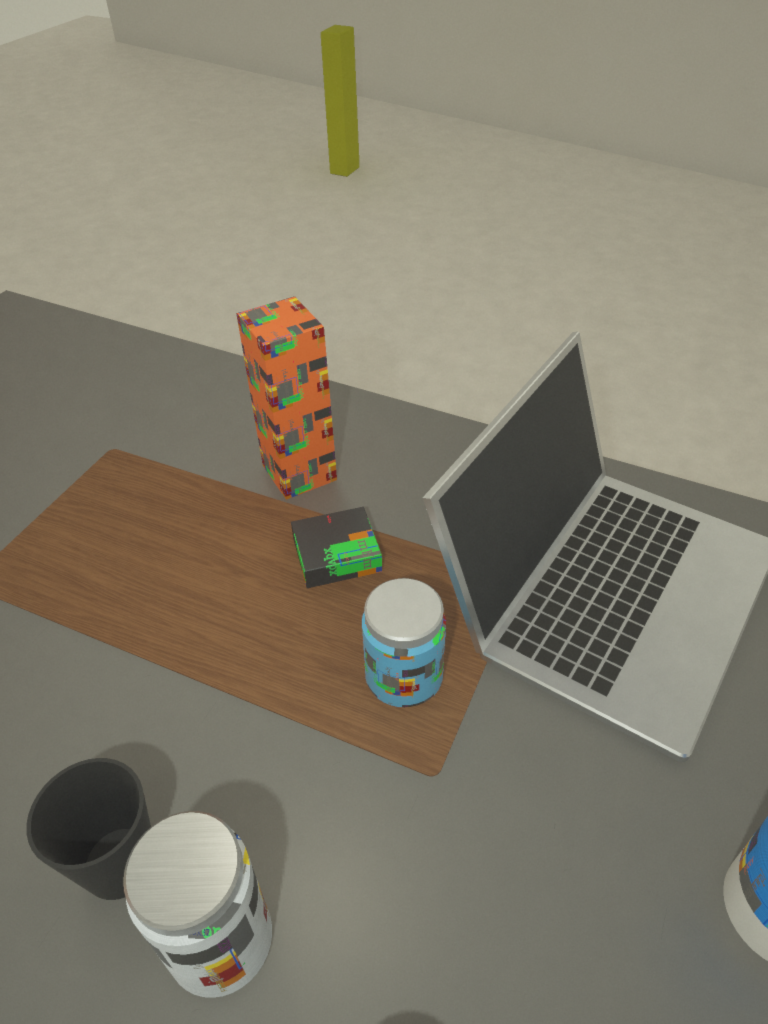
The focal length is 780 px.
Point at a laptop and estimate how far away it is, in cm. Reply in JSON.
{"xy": [591, 568], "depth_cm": 81.5}
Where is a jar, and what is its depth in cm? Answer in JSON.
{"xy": [198, 903], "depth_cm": 46.6}
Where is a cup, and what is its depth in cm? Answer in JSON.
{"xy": [89, 824], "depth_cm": 61.8}
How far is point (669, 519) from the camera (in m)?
0.862
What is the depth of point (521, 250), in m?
2.927
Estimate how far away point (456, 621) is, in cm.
78.5
